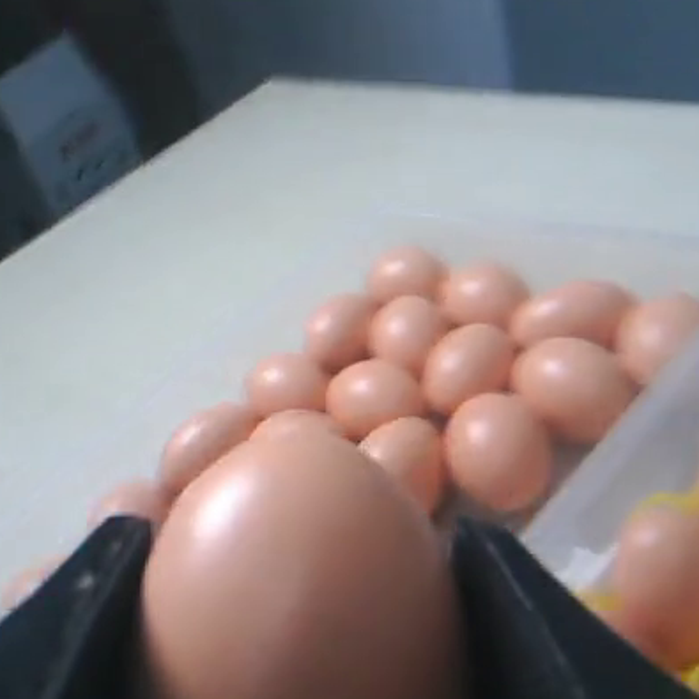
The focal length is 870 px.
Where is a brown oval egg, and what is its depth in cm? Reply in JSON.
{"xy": [299, 600], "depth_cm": 9.9}
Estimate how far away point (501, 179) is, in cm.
63.2
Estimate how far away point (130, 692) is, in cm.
10.2
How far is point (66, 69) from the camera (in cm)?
165.9
